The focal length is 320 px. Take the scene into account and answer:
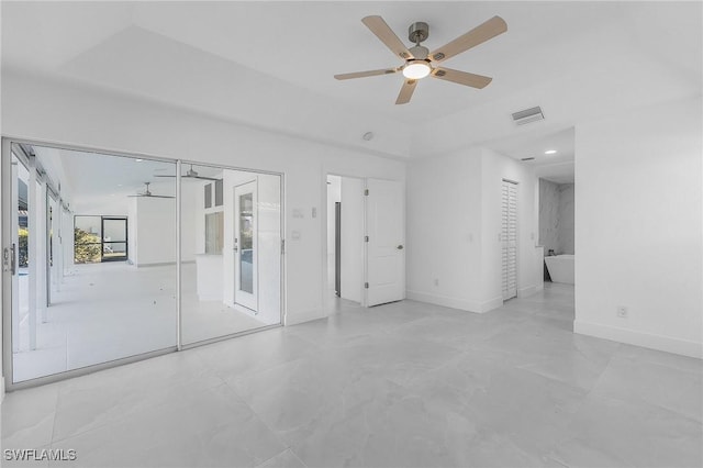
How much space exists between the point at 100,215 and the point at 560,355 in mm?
8545

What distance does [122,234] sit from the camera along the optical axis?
24.0 feet

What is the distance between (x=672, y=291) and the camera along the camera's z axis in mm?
3275

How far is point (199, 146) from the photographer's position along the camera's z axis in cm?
353

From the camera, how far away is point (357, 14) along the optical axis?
246cm

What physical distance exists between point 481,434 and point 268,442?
131 cm

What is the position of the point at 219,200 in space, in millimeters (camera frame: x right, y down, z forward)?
(-2329, -589, 5656)

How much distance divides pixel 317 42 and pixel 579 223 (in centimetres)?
359

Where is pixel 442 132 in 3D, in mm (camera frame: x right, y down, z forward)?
(1363, -1528, 4836)

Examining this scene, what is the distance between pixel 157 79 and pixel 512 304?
5.69 metres

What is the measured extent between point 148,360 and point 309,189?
2709 mm

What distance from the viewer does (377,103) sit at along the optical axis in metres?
4.15

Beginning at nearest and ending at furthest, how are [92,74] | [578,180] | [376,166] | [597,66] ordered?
[92,74] → [597,66] → [578,180] → [376,166]

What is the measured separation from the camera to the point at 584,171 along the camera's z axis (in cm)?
383

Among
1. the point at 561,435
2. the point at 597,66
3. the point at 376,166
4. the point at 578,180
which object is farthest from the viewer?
the point at 376,166

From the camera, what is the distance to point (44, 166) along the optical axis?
3990 millimetres

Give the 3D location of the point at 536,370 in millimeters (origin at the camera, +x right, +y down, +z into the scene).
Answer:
(1661, 1227, 2885)

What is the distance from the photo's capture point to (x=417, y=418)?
2166 mm

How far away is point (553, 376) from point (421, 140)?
367 centimetres

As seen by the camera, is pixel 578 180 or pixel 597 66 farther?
pixel 578 180

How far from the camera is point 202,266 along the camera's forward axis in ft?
18.9

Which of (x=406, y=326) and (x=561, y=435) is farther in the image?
(x=406, y=326)

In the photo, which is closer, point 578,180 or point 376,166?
point 578,180
